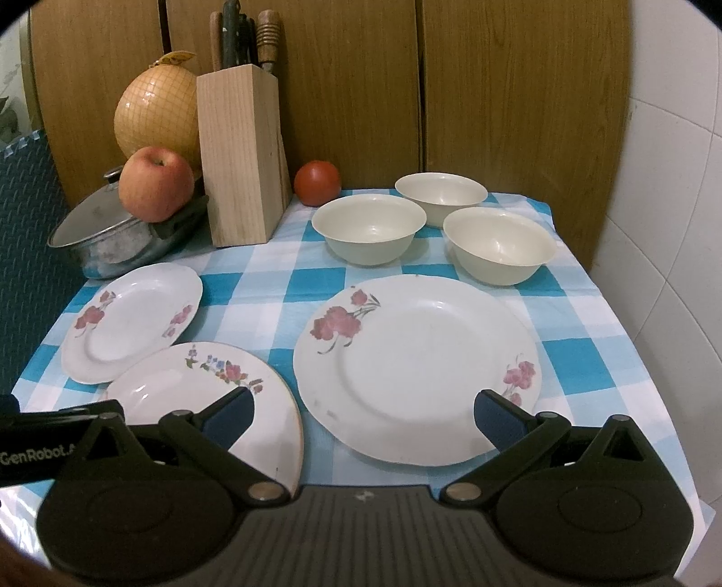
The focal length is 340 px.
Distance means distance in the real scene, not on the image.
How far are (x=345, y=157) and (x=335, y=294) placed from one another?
0.273 meters

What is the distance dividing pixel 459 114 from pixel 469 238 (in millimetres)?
225

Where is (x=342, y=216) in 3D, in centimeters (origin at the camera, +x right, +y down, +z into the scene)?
(-2.8, -11.0, 36.5)

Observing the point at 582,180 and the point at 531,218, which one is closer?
the point at 531,218

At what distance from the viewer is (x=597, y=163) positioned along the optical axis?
44.2 centimetres

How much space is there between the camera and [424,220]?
325 mm

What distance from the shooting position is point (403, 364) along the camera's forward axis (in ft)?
0.797

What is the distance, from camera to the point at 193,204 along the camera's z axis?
0.316m

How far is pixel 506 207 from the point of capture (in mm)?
450

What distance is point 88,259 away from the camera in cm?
30.1

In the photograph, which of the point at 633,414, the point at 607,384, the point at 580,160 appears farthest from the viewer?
the point at 580,160

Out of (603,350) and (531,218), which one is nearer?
(603,350)

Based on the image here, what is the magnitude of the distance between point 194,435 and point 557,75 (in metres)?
0.584

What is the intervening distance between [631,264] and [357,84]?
543 mm

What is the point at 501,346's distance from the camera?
240 millimetres

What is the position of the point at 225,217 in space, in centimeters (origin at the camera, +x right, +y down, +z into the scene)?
(-16.8, -11.5, 36.3)

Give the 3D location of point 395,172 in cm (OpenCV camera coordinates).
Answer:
(4.3, -22.0, 48.7)

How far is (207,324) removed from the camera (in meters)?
0.283

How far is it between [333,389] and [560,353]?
0.182m

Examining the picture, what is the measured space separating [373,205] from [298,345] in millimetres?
205

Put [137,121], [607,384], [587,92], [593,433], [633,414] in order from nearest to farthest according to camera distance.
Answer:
[593,433] < [633,414] < [607,384] < [137,121] < [587,92]

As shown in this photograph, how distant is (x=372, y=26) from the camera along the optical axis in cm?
33.5

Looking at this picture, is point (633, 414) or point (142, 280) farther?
point (142, 280)
